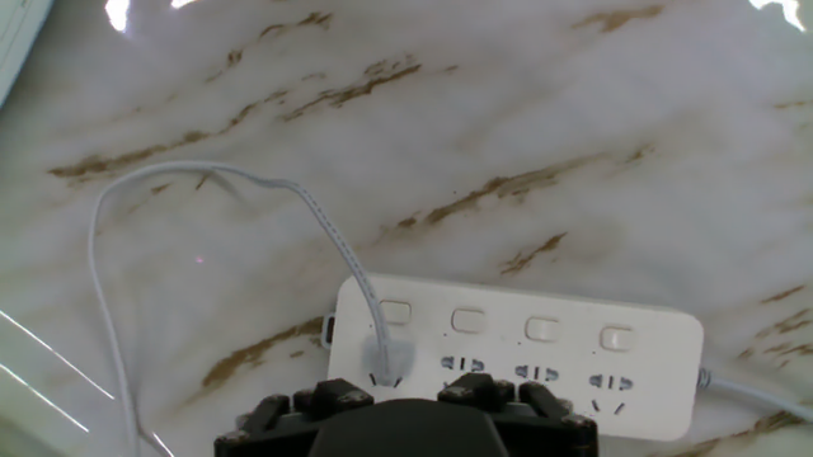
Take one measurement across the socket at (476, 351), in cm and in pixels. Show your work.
Physical size ≈ 20.7 cm
Opposite edges: (333, 335), (697, 378)
Size in the image = √((697 - 333)² + (378 - 335)²) = 367 px
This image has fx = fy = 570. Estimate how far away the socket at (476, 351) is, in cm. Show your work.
Distance = focal length × physical size / size in the image = 570 × 20.7 / 367 = 32.1 cm
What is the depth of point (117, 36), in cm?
34.2
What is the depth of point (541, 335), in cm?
32.5
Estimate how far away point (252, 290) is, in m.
0.349
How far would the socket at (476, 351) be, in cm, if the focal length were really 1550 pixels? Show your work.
Distance = focal length × physical size / size in the image = 1550 × 20.7 / 367 = 87.4 cm
